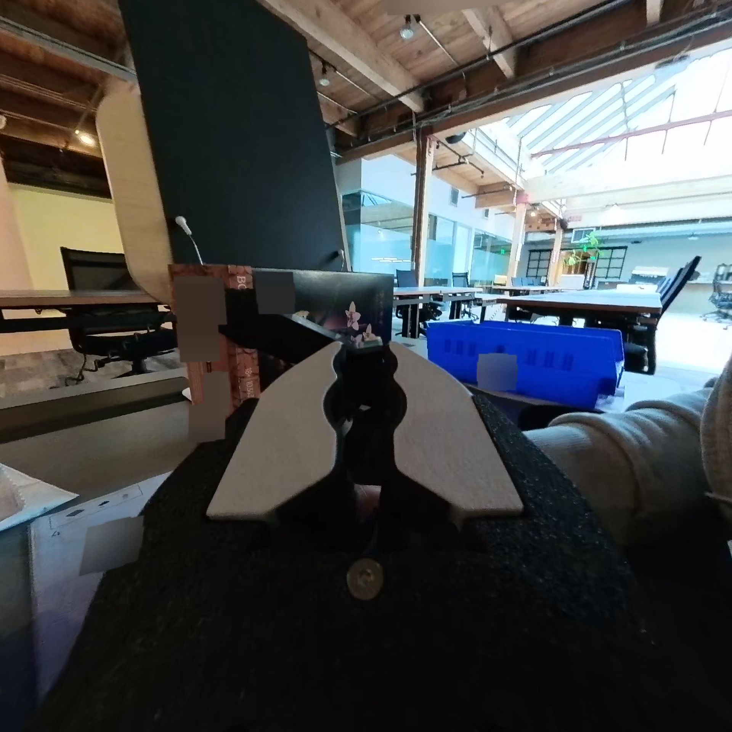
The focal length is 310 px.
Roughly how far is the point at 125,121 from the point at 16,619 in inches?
17.28

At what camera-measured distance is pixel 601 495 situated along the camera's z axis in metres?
0.20

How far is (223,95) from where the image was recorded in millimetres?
411

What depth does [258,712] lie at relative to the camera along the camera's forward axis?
38 millimetres

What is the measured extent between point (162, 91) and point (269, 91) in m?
0.17

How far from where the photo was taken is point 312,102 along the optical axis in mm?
524

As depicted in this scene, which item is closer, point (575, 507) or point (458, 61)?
point (575, 507)

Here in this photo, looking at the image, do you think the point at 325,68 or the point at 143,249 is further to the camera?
the point at 325,68

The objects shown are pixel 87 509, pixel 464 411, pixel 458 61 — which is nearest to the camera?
pixel 464 411

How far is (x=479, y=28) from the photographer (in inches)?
111.81

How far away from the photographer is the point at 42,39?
2.73m

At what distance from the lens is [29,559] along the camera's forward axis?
19.5 centimetres

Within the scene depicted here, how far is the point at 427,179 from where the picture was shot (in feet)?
14.32

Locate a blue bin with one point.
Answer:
[527, 356]

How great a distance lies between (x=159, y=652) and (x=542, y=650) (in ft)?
0.17

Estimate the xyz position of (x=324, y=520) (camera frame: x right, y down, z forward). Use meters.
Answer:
(-0.010, 0.038, 0.075)

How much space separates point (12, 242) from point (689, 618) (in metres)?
5.86

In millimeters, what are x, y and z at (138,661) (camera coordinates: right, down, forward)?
(-31, 40, 42)
